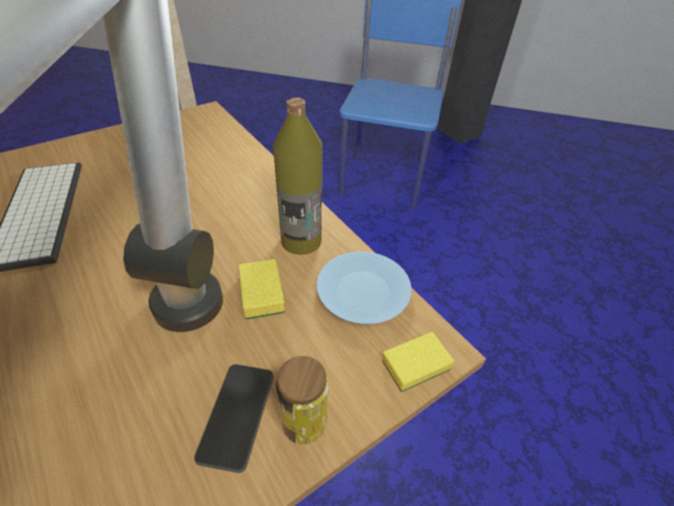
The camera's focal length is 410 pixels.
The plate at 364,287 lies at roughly 79.7 cm from the camera.
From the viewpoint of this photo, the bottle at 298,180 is 73.1 cm away.
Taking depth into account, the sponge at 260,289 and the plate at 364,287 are 19.8 cm apart.
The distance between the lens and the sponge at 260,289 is 74.8 cm.
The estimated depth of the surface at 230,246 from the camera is 87.3 cm.
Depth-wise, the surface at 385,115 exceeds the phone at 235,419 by 122.1 cm.
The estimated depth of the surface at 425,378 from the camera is 65.5 cm.
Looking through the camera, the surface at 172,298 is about 69.0 cm away.
